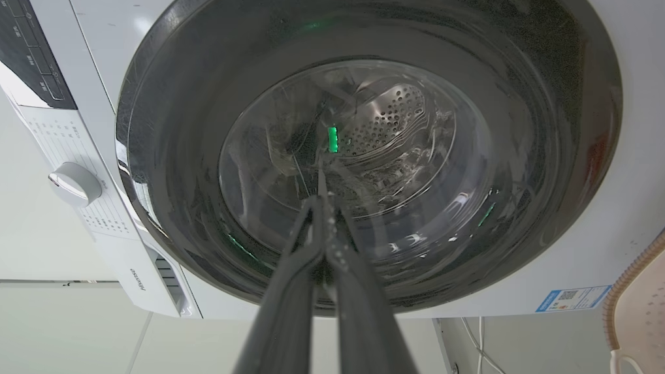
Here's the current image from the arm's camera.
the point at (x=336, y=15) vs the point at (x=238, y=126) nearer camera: The point at (x=336, y=15)
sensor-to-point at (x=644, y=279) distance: 38 cm
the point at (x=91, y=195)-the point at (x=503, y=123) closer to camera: The point at (x=503, y=123)
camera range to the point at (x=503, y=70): 27 cm
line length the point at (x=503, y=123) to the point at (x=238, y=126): 25 cm
